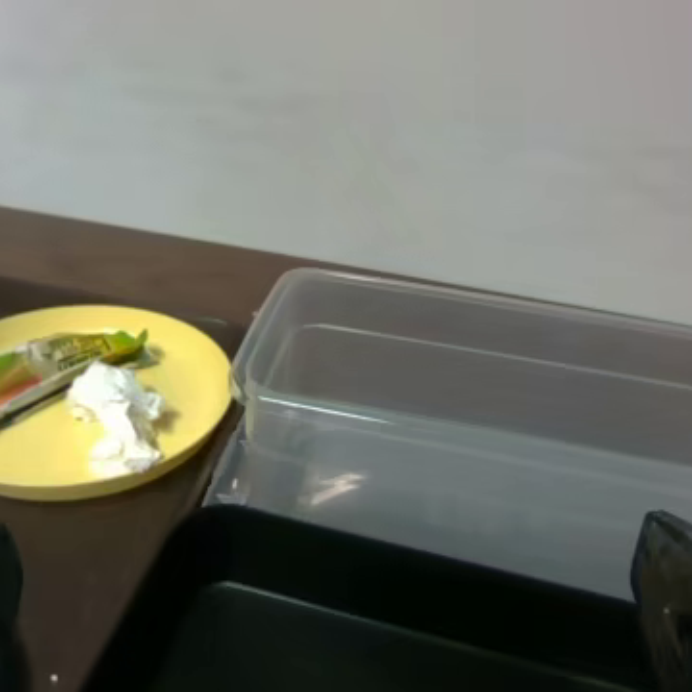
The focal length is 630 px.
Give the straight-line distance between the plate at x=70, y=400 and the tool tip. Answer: 292 mm
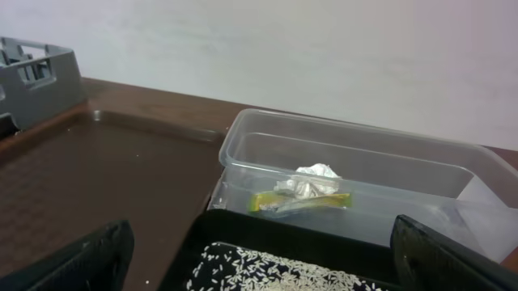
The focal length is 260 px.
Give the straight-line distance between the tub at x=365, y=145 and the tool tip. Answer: 288 mm
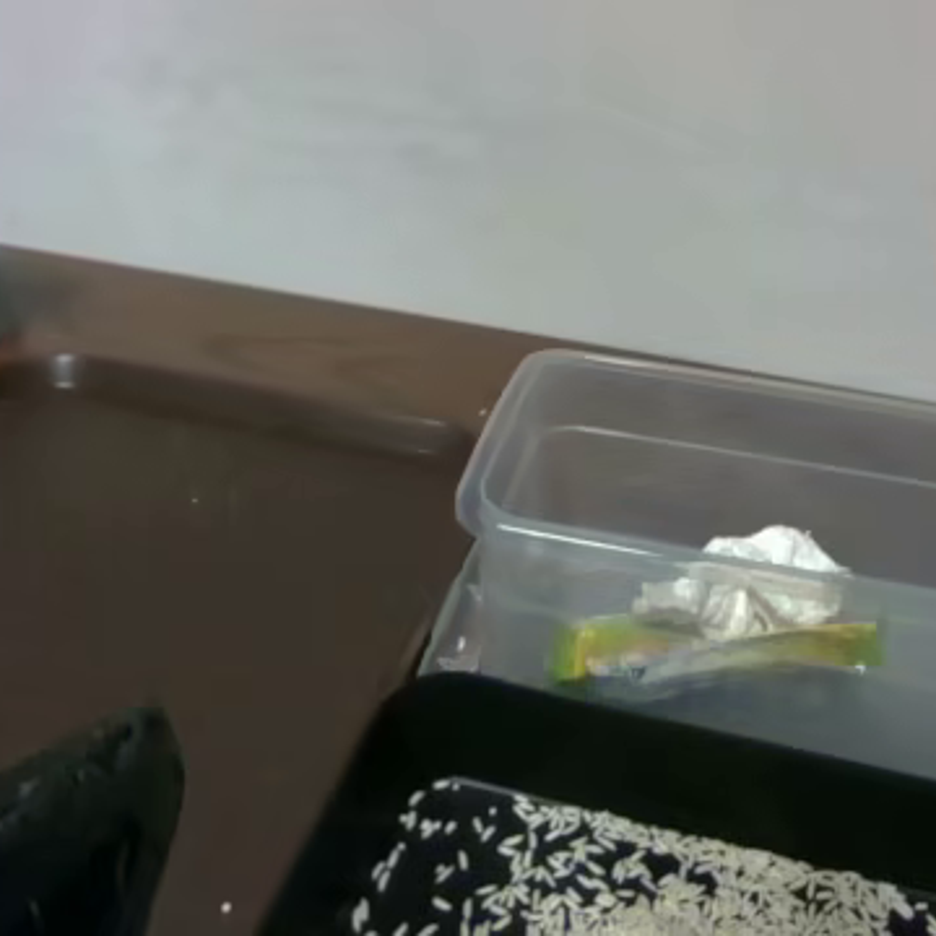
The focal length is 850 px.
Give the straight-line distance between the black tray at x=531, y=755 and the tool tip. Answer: 181 mm
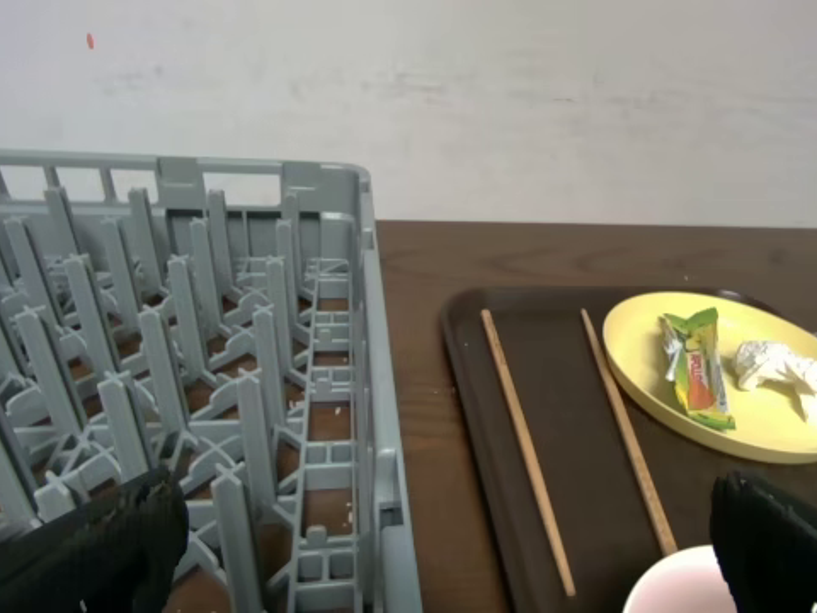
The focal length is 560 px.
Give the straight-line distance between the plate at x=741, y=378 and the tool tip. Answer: 366 mm
